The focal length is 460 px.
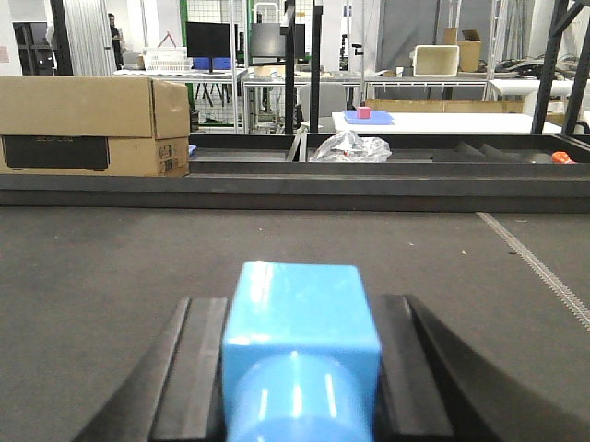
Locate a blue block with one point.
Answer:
(300, 313)

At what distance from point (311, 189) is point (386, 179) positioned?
168mm

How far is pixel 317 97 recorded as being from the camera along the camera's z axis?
1939mm

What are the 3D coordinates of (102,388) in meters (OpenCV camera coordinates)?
(-0.215, 0.205, 0.516)

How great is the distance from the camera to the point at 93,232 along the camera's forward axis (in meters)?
0.92

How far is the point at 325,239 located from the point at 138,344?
41.0 centimetres

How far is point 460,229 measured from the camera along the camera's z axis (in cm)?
93.3

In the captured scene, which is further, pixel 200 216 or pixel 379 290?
pixel 200 216

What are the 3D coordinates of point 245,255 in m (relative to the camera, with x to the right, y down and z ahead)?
(-0.088, 0.090, 0.821)

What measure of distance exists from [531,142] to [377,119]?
0.69m

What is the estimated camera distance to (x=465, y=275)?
0.76 meters

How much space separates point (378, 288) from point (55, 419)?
0.46 meters

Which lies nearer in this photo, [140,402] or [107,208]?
[140,402]

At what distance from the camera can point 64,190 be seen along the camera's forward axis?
1039 millimetres

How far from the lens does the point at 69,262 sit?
796 mm

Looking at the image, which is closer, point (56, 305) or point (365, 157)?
point (56, 305)

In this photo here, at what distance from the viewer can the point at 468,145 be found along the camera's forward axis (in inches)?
72.05

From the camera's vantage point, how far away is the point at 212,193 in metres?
1.03
